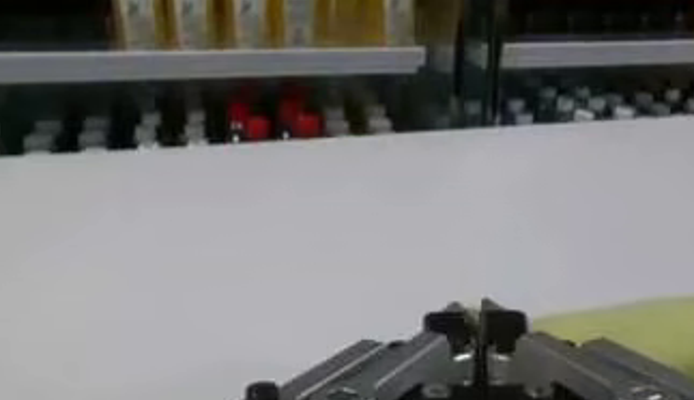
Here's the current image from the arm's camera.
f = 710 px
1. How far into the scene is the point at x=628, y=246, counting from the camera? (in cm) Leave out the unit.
40.8
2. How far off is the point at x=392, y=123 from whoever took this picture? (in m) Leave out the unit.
1.224
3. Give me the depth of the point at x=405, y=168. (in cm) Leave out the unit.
49.5
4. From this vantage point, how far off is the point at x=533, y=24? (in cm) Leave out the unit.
110.7
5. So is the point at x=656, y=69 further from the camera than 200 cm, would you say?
Nope
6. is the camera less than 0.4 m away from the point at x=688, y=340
Yep
